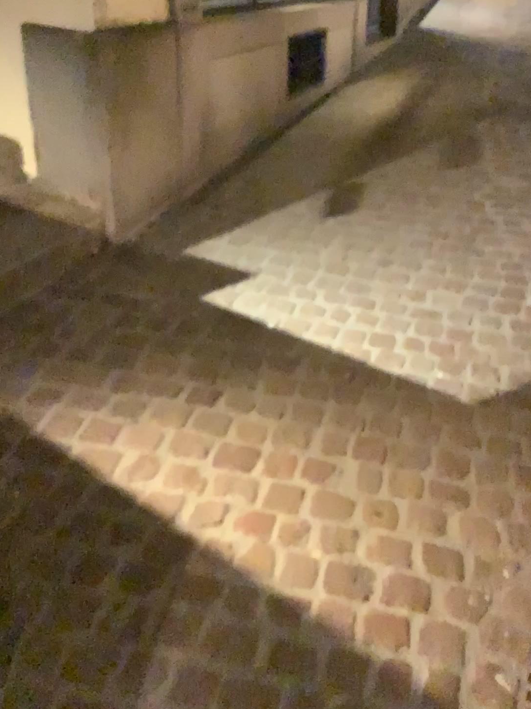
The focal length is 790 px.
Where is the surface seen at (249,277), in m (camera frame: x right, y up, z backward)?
(-0.05, 0.27, -2.77)

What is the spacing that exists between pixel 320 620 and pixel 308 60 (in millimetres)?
3953

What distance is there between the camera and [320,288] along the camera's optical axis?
270 cm

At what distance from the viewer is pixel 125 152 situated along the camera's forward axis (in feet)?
9.80

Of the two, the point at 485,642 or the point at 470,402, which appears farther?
the point at 470,402

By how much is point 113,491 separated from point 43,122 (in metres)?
1.65

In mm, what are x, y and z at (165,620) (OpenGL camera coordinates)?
(-190, -504, -1534)

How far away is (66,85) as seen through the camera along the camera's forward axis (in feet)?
9.26

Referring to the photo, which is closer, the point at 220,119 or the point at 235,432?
the point at 235,432

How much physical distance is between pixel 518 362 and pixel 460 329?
0.23m

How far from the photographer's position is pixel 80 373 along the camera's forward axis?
2.22m

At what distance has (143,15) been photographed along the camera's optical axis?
286 centimetres

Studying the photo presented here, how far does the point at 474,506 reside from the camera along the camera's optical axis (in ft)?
5.95

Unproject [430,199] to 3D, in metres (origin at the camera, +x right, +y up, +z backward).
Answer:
(0.73, 0.68, -3.46)

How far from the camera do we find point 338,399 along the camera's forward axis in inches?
84.6

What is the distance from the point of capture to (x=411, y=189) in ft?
11.7

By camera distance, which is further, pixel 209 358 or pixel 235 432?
pixel 209 358

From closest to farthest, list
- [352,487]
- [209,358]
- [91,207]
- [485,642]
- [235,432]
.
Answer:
[485,642] → [352,487] → [235,432] → [209,358] → [91,207]

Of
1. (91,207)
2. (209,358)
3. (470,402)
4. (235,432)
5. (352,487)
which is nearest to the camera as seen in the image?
(352,487)

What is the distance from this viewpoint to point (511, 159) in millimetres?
3926

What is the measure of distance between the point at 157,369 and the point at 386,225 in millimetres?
1358

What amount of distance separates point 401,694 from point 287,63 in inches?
150

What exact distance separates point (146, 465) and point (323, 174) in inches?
87.0
